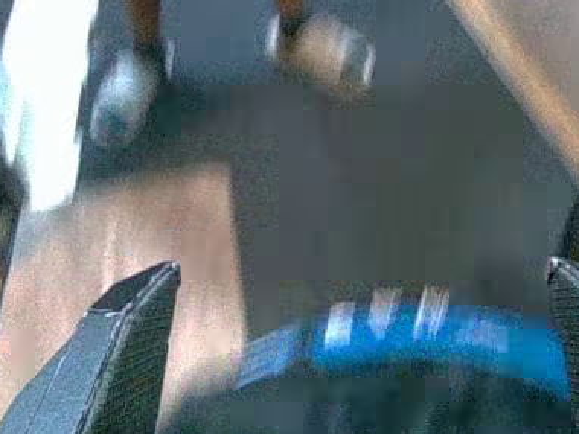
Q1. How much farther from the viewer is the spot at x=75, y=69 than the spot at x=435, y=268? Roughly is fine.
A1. 391 mm

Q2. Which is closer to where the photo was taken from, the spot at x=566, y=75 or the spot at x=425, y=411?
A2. the spot at x=425, y=411

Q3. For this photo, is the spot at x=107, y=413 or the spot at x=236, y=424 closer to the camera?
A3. the spot at x=107, y=413

